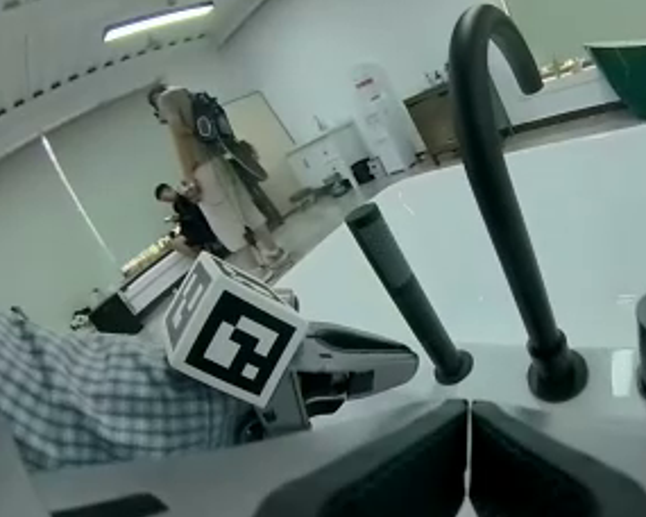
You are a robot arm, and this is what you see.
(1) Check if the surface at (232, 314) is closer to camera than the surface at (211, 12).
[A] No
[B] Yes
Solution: B
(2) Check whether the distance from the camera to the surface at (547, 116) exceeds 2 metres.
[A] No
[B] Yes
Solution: B
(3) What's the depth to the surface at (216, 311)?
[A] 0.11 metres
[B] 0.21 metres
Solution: B
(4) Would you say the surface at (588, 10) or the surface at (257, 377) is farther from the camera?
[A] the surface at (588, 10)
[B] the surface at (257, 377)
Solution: A
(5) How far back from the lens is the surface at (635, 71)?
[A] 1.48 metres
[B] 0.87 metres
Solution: A
